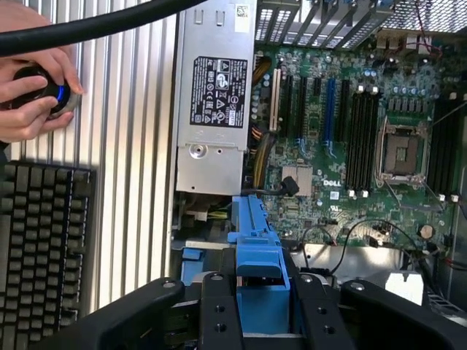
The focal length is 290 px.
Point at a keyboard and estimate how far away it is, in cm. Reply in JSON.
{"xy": [40, 248], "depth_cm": 41.2}
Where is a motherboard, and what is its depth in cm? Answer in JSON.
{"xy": [365, 145], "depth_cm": 42.5}
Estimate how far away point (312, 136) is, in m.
0.426
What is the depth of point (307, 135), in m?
0.425
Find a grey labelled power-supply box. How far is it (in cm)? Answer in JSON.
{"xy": [216, 94], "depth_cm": 27.2}
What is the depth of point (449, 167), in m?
0.429
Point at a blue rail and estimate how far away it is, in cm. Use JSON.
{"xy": [255, 255], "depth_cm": 11.8}
